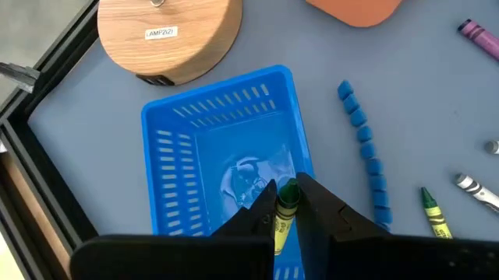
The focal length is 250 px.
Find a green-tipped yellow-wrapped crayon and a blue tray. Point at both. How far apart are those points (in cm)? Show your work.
Green-tipped yellow-wrapped crayon: pixel (432, 209), depth: about 17.4 cm
Blue tray: pixel (224, 132), depth: about 22.7 cm
Gap across the image: about 16.0 cm
Depth gap = 22.7 - 17.4 = 5.3 cm
Total distance = sqrt(gap across the image^2 + depth gap^2) = sqrt(16.0^2 + 5.3^2) = 16.9 cm
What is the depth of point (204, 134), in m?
0.23
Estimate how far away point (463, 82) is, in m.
0.18
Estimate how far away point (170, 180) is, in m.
0.19
